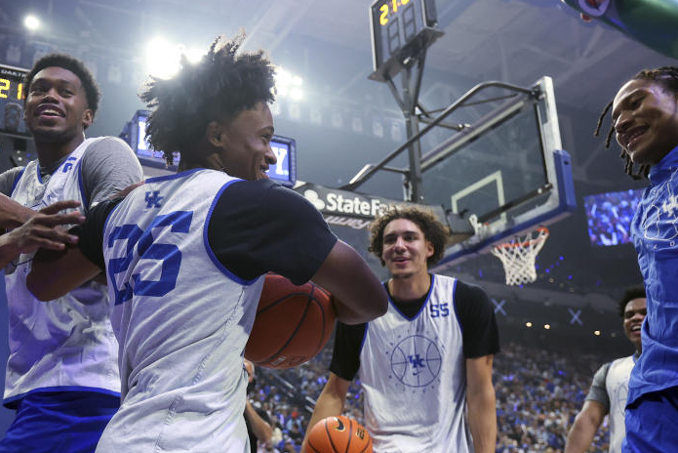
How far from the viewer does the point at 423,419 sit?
347 cm

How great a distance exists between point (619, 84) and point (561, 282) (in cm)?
690

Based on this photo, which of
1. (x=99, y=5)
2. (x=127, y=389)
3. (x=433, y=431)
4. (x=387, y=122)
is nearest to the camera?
(x=127, y=389)

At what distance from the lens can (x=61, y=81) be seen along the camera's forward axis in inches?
111

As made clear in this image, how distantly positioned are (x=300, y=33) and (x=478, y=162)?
11.2 metres

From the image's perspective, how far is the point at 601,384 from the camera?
5.15m

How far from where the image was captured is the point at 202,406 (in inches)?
61.2

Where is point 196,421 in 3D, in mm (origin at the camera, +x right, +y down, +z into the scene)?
(-316, 432, 1540)

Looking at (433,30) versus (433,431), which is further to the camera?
(433,30)

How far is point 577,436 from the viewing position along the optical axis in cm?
487

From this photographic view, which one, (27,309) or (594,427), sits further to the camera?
(594,427)

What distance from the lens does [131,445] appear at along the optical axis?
1510 mm

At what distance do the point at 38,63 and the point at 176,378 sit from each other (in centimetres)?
194

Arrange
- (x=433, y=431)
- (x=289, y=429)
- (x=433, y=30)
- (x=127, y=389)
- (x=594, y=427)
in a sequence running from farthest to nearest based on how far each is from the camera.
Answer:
(x=289, y=429)
(x=433, y=30)
(x=594, y=427)
(x=433, y=431)
(x=127, y=389)

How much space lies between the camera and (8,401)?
2.42 m

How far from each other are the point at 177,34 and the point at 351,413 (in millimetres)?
10560

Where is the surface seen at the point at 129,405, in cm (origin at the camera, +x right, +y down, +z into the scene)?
(-48, 41, 158)

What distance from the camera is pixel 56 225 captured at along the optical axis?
83.6 inches

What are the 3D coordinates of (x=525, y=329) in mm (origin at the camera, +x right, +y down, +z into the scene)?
(6101, 3375, 22940)

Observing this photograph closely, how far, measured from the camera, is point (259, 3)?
56.0 ft

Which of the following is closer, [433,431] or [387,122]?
[433,431]

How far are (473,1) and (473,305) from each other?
14315 millimetres

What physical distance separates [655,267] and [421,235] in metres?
1.73
